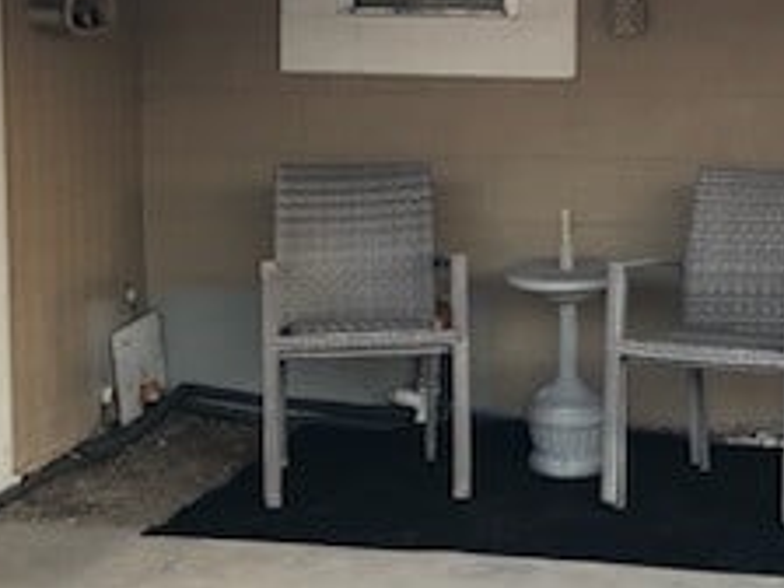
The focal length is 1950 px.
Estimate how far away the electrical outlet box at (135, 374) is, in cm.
549.2
